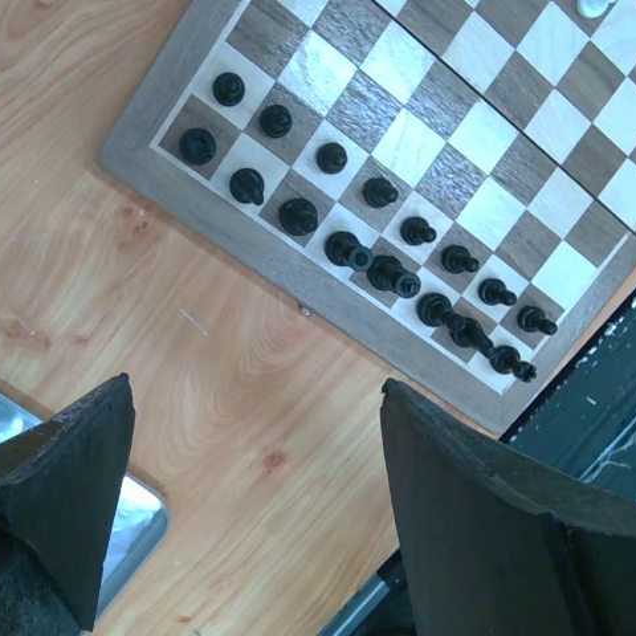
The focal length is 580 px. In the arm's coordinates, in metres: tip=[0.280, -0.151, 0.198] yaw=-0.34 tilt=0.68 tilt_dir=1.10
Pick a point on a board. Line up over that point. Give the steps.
Board: at (327, 60)
Spot straight below the gripper: (222, 282)
Gap right in the picture ≈ 0.051 m
Gap up in the picture ≈ 0.117 m
Picture right, in the arm's axes = (cos(yaw), sin(yaw)) = (cos(-0.34), sin(-0.34)) = (0.943, -0.333)
Picture up, in the arm's axes = (-sin(yaw), cos(yaw)) = (0.333, 0.943)
Move = gap right × picture right + gap up × picture up = 0.051 × (0.943, -0.333) + 0.117 × (0.333, 0.943) = (0.087, 0.093) m
Target = tip + move = (0.280, -0.151) + (0.087, 0.093) = (0.367, -0.058) m
Length of the move = √(0.087² + 0.093²) = 0.127 m
Already lined up (within 0.02 m)? 0.127 ≥ 0.02, so no
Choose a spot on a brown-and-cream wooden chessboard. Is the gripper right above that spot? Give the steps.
Brown-and-cream wooden chessboard: at (542, 122)
Spot straight below the gripper: (222, 282)
Gap right in the picture ≈ 0.171 m
Gap up in the picture ≈ 0.091 m
Picture right, in the arm's axes = (cos(yaw), sin(yaw)) = (cos(-0.34), sin(-0.34)) = (0.943, -0.333)
Picture up, in the arm's axes = (-sin(yaw), cos(yaw)) = (0.333, 0.943)
Move = gap right × picture right + gap up × picture up = 0.171 × (0.943, -0.333) + 0.091 × (0.333, 0.943) = (0.192, 0.029) m
Target = tip + move = (0.280, -0.151) + (0.192, 0.029) = (0.472, -0.122) m
Length of the move = √(0.192² + 0.029²) = 0.194 m
Lined up (within 0.02 m)? 0.194 ≥ 0.02, so no
